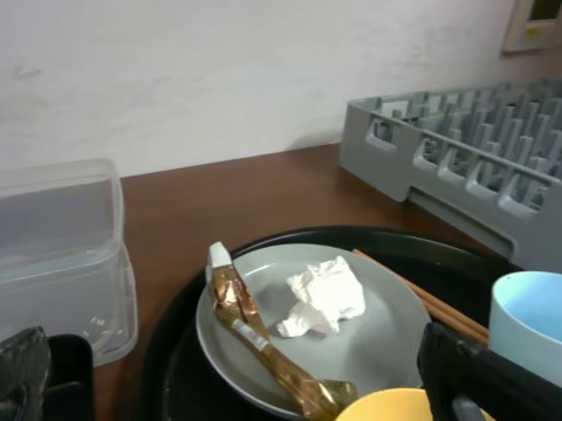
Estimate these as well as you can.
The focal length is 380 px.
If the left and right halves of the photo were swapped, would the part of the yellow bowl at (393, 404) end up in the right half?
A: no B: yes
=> A
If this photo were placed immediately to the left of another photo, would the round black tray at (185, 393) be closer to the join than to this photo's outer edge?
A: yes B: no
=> B
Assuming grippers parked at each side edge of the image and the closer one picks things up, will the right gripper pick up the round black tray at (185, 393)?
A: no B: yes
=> A
